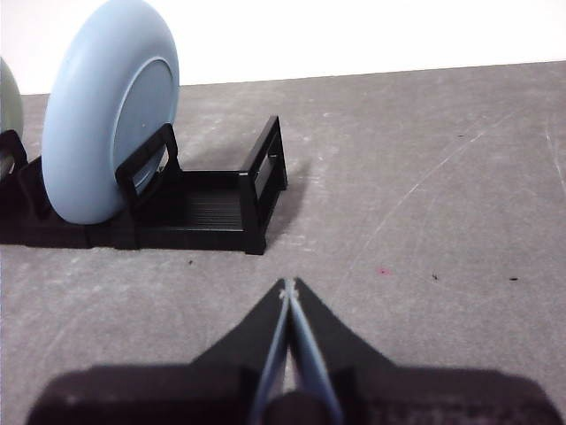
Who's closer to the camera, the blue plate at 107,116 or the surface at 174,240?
blue plate at 107,116
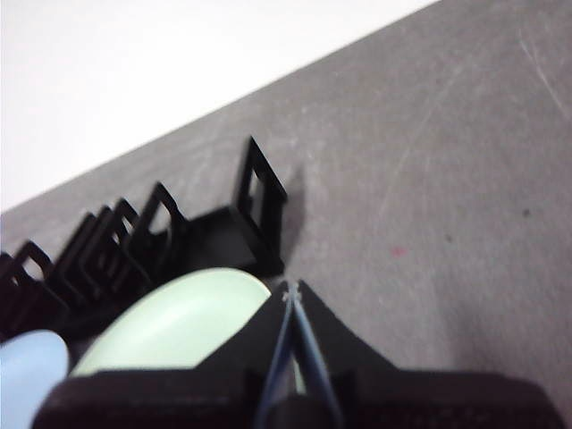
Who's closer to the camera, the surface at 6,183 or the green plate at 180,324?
green plate at 180,324
